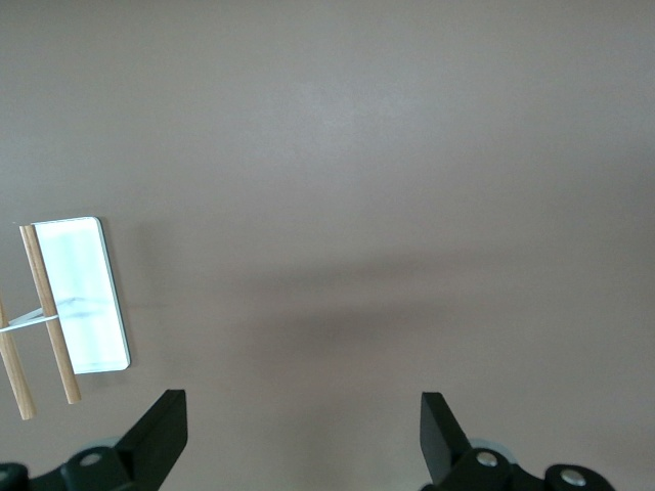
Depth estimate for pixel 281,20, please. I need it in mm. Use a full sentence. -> Pixel 281,20 appears at a camera distance of 515 mm.
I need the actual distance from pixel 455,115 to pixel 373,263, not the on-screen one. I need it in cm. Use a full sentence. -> The distance of pixel 455,115 from pixel 373,263 is about 23.0 cm.
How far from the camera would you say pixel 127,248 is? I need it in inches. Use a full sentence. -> The estimated depth of pixel 127,248 from the camera is 23.0 in.
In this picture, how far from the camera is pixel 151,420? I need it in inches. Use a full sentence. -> The range from the camera to pixel 151,420 is 4.9 in.
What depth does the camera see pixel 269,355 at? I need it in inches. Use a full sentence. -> Pixel 269,355 sits 23.7 in from the camera.
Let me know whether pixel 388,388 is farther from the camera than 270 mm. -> yep
